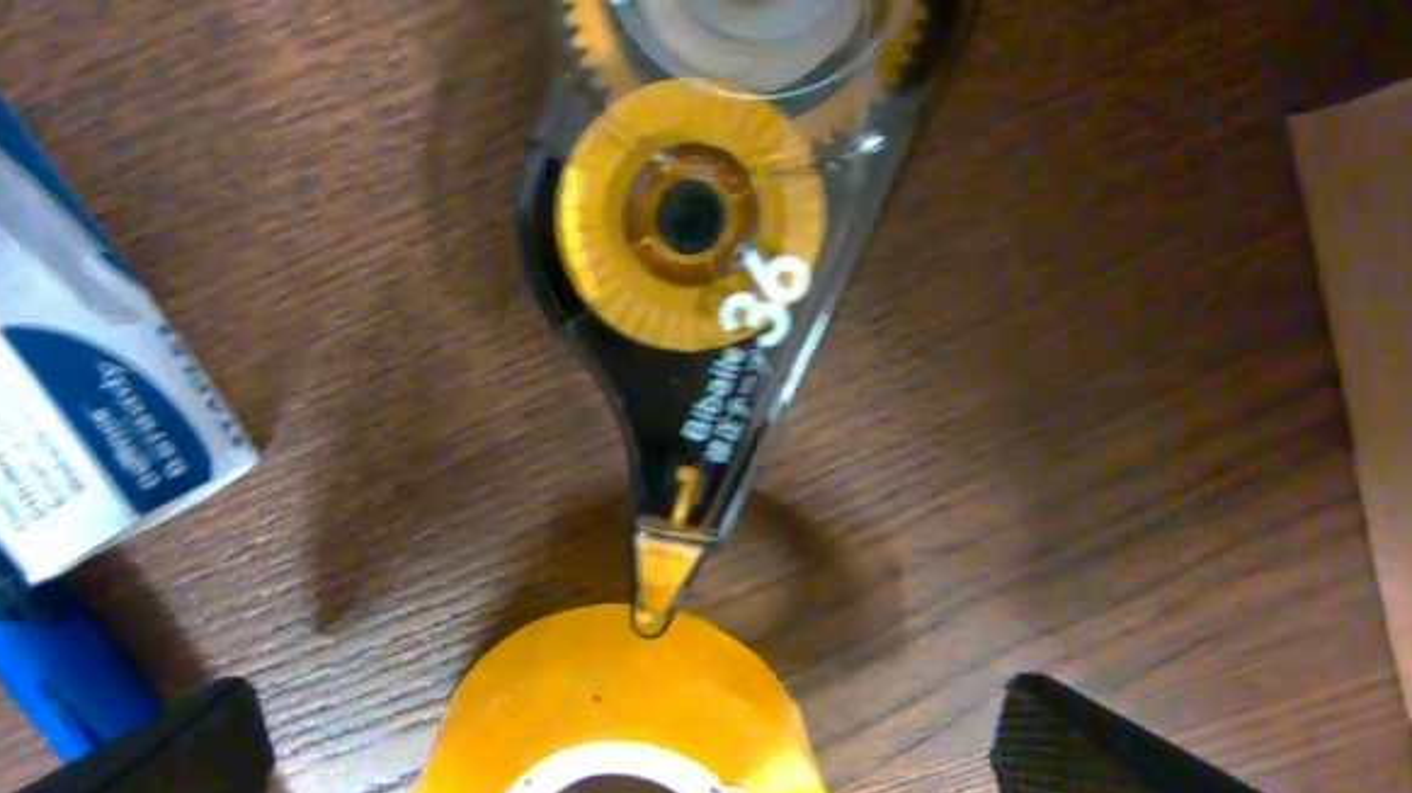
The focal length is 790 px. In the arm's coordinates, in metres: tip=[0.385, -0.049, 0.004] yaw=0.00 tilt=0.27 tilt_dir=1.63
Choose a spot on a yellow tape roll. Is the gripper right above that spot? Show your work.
Yellow tape roll: pixel (617, 728)
Spot straight below the gripper: (632, 717)
Offset right in the picture ~ -0.002 m
Offset up in the picture ~ 0.001 m
Picture right, in the arm's axes = (cos(yaw), sin(yaw)) = (cos(0.00), sin(0.00)) = (1.000, 0.000)
Picture up, in the arm's axes = (-sin(yaw), cos(yaw)) = (0.000, 1.000)
Move = offset right * picture right + offset up * picture up = -0.002 * (1.000, 0.000) + 0.001 * (0.000, 1.000) = (-0.002, 0.001) m
New position = tip + move = (0.385, -0.049) + (-0.002, 0.001) = (0.383, -0.048) m
Length of the move = sqrt((-0.002)**2 + 0.001**2) = 0.002 m
Lined up (within 0.02 m)? 0.002 < 0.02, so yes
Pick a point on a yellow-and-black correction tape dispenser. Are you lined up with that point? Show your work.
Yellow-and-black correction tape dispenser: pixel (702, 243)
Spot straight below the gripper: (632, 717)
Offset right in the picture ~ 0.007 m
Offset up in the picture ~ 0.056 m
Picture right, in the arm's axes = (cos(yaw), sin(yaw)) = (cos(0.00), sin(0.00)) = (1.000, 0.000)
Picture up, in the arm's axes = (-sin(yaw), cos(yaw)) = (0.000, 1.000)
Move = offset right * picture right + offset up * picture up = 0.007 * (1.000, 0.000) + 0.056 * (0.000, 1.000) = (0.007, 0.056) m
New position = tip + move = (0.385, -0.049) + (0.007, 0.056) = (0.392, 0.007) m
Length of the move = sqrt(0.007**2 + 0.056**2) = 0.056 m
Lined up (within 0.02 m)? 0.056 >= 0.02, so no
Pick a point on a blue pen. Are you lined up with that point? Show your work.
Blue pen: pixel (35, 665)
Spot straight below the gripper: (632, 717)
Offset right in the picture ~ -0.075 m
Offset up in the picture ~ 0.005 m
Picture right, in the arm's axes = (cos(yaw), sin(yaw)) = (cos(0.00), sin(0.00)) = (1.000, 0.000)
Picture up, in the arm's axes = (-sin(yaw), cos(yaw)) = (0.000, 1.000)
Move = offset right * picture right + offset up * picture up = -0.075 * (1.000, 0.000) + 0.005 * (0.000, 1.000) = (-0.075, 0.005) m
New position = tip + move = (0.385, -0.049) + (-0.075, 0.005) = (0.310, -0.044) m
Length of the move = sqrt((-0.075)**2 + 0.005**2) = 0.075 m
Lined up (within 0.02 m)? 0.075 >= 0.02, so no
